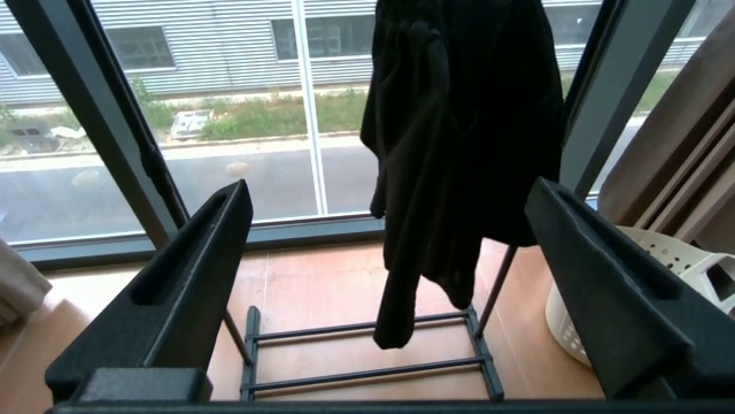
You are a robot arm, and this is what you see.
Prompt: Compute the depth of pixel column 288, row 234 in camera coordinates.
A) 0.73 m
B) 1.50 m
C) 0.35 m
D) 3.11 m
Response: B

Prompt: Tell me which of pixel column 554, row 392 and pixel column 103, row 298 sits nearer to the lens.
A) pixel column 554, row 392
B) pixel column 103, row 298
Response: A

Prompt: Give me the range from the camera to pixel column 365, row 347.
A) 7.10 m
B) 2.23 m
C) 1.25 m
D) 3.98 m
Response: C

